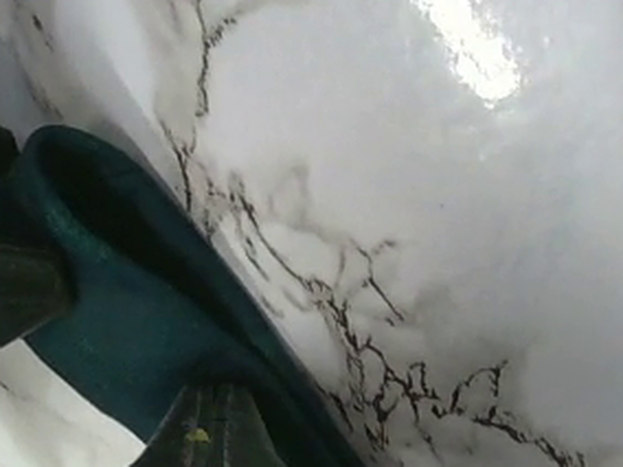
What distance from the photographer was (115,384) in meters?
0.151

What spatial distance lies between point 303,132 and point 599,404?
5.9cm

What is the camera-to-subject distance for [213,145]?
0.461 ft

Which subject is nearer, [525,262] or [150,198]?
[525,262]

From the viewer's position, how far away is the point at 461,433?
0.137 meters

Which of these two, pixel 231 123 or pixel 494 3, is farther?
pixel 231 123

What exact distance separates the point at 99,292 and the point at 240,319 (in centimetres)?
2.4

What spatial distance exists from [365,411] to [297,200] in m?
0.038

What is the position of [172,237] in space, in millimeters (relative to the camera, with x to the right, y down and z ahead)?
(-24, 1, 145)

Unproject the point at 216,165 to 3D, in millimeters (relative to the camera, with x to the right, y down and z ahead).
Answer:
(-16, -11, 142)

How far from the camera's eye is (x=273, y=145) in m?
0.135

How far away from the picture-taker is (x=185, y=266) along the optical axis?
0.145 meters

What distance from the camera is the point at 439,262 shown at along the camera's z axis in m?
0.129

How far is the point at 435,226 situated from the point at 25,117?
0.263 feet

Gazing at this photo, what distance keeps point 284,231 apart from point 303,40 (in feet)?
0.101

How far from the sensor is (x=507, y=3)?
11.2 centimetres

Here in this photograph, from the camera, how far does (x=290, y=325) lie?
0.146 meters

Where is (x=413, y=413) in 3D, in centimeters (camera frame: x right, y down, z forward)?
(1.6, 2.9, 14.0)

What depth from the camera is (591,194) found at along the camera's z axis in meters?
0.115

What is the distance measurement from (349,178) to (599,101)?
3.7 centimetres
